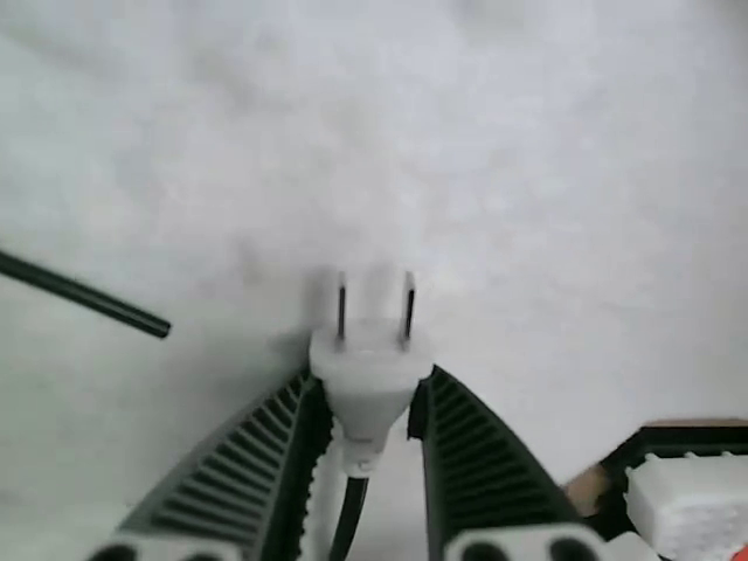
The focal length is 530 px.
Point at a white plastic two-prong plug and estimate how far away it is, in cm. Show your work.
Position in the image: (369, 362)
Edges: (323, 384), (431, 358)
Apparent span = sqrt((431 - 323)**2 + (384 - 358)**2) = 111 px
Real span ~ 2.4 cm
Depth = focal length * real span / apparent span = 530 * 2.4 / 111 = 11.5 cm
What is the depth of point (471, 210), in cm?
10.9
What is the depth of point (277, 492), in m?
0.087
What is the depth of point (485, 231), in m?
0.112
